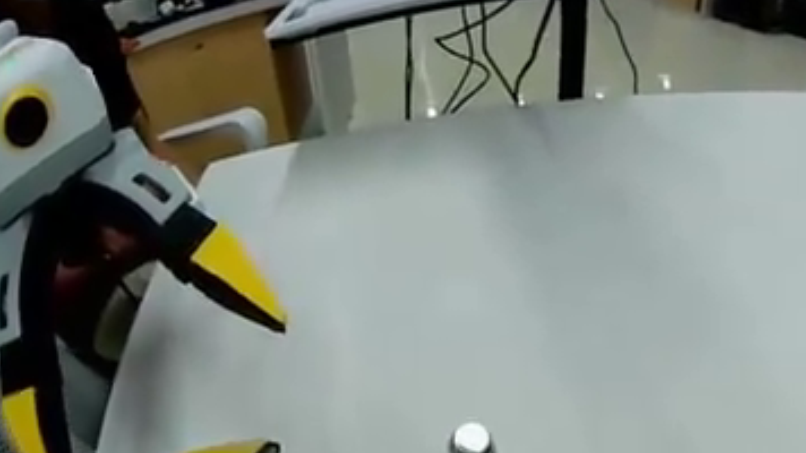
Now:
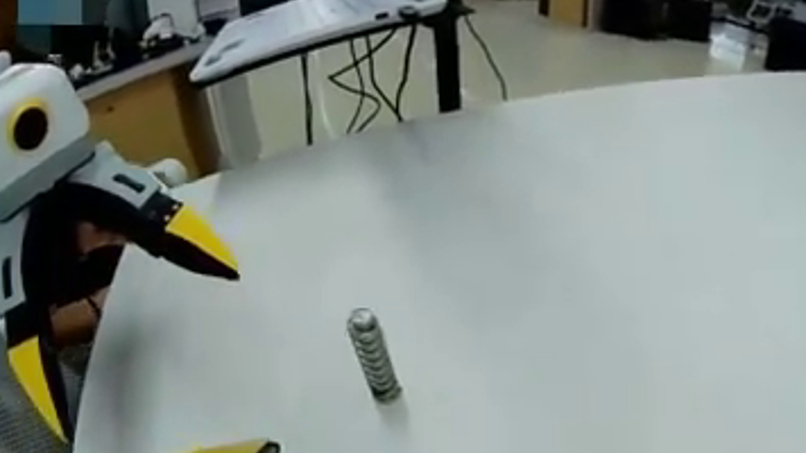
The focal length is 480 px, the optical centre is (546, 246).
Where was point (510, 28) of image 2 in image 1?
[623, 3]
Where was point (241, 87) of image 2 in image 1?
[339, 42]
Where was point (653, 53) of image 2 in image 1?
[765, 46]
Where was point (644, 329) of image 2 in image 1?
[803, 439]
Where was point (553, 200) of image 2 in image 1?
[702, 238]
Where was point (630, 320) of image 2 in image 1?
[789, 425]
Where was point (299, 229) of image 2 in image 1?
[387, 234]
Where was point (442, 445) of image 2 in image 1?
out of view
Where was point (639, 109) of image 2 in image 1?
[787, 126]
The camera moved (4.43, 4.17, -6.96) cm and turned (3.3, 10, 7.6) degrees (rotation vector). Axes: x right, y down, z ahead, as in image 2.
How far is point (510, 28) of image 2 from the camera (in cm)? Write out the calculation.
Match in image 1: (623, 3)
Lens distortion: too large to triangulate
Depth by eye ≈ 489.9 cm
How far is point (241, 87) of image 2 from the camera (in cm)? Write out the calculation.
Match in image 1: (339, 42)
Lens distortion: too large to triangulate
Depth by eye ≈ 193.5 cm
